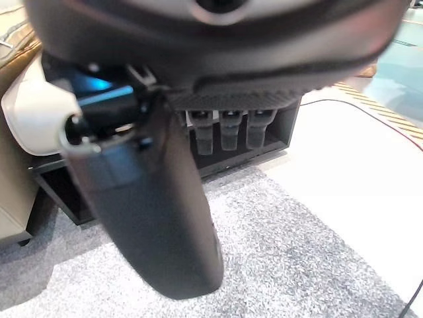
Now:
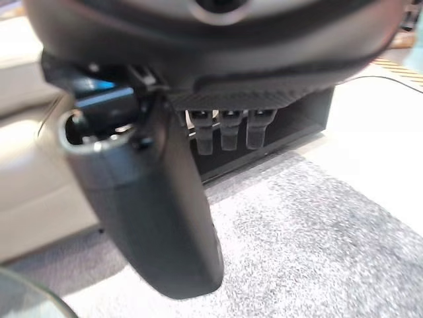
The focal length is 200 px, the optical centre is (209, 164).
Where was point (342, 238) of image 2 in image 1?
[295, 266]
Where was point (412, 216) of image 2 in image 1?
[364, 246]
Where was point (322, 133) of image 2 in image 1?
[285, 151]
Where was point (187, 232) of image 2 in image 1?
on the gripper
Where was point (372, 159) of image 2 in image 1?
[330, 182]
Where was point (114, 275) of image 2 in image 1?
[27, 301]
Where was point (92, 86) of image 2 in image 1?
moved
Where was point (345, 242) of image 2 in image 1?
[297, 272]
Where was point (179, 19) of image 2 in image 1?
on the gripper
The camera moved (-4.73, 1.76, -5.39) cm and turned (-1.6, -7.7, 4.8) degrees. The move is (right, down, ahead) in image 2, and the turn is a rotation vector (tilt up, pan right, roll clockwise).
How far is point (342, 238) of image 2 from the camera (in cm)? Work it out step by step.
Match in image 1: (295, 266)
Lens distortion: small
With the camera's turn undone = (295, 266) rotated by (1.6, 7.7, -4.8) degrees = (336, 257)
Shift in y = 257 − 238 = 19 px
Pixels from centre = 257 − 164 = 93 px
Depth = (focal length × move down − pixels from centre × move ahead) ÷ shift = (200 × 1.76 − 93 × (-5.39)) ÷ 19 = (352 − (-501.27)) ÷ 19 = 853.27 ÷ 19 = 44.9 cm
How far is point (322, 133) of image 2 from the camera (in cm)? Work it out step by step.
Match in image 1: (285, 151)
Lens distortion: small
With the camera's turn undone = (285, 151) rotated by (1.6, 7.7, -4.8) degrees = (316, 136)
Shift in x = 316 − 322 = -6 px, too small to triangulate
Depth by eye ≈ 71.8 cm
